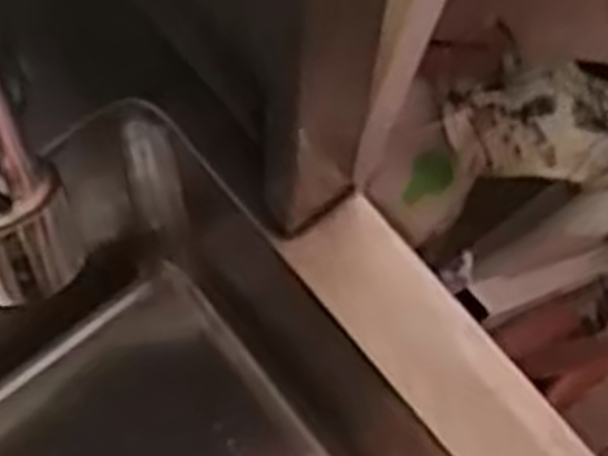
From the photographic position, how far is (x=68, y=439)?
61.2cm

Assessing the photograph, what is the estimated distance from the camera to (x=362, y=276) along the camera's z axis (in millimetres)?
464

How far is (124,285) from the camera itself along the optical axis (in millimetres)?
630

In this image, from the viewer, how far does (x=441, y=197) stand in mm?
1049

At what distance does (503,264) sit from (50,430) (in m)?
0.804

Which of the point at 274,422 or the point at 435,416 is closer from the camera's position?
the point at 435,416

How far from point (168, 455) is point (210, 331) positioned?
6.4 centimetres

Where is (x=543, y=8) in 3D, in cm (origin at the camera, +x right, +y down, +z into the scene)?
(15.9, -14.6, 87.5)

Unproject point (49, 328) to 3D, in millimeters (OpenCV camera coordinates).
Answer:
(-128, 50, 632)

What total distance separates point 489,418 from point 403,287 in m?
0.056

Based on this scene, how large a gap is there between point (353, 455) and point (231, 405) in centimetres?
6.5

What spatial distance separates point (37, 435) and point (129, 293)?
84mm

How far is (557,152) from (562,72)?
5.9cm

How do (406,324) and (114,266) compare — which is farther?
(114,266)

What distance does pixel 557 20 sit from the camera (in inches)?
34.46

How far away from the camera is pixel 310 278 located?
1.521 feet

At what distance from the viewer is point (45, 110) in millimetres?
549

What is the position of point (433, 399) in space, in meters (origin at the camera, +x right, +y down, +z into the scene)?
(0.046, 0.060, 0.448)

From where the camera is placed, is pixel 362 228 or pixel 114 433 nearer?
pixel 362 228

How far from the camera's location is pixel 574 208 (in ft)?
4.201

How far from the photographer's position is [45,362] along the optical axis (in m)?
0.625
